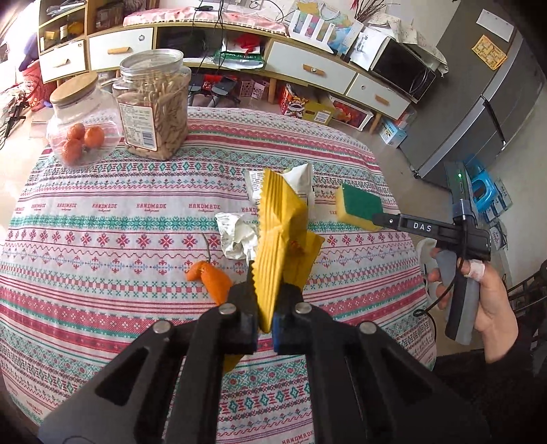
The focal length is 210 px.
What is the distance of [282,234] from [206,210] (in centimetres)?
19.2

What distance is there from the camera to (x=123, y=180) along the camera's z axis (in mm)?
247

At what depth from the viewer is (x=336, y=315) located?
0.240 m

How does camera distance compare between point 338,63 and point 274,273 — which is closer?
point 274,273

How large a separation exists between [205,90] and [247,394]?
106.1 cm

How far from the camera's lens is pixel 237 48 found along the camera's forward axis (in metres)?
0.777

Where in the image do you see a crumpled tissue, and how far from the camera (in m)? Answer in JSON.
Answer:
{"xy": [237, 235], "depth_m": 0.209}

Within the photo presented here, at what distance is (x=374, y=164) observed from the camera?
1.525ft

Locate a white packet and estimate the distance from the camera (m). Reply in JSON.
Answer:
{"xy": [297, 180], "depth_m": 0.276}

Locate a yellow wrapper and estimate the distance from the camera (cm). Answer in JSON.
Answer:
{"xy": [280, 239], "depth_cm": 8.7}

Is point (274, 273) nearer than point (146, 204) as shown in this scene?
Yes

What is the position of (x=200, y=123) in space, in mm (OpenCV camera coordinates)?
(-116, -166, 342)

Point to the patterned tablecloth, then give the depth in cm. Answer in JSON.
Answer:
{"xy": [102, 218], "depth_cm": 21.1}

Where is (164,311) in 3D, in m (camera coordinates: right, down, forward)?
(-0.105, 0.101, 0.186)

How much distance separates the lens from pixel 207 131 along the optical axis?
1.099 ft

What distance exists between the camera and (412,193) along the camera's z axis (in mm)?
1079

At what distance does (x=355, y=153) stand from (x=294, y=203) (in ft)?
1.386

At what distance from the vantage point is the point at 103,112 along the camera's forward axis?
8.51 inches

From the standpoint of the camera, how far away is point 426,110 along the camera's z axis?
100.8 centimetres

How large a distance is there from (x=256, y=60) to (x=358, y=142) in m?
0.665

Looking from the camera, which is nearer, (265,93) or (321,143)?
(321,143)
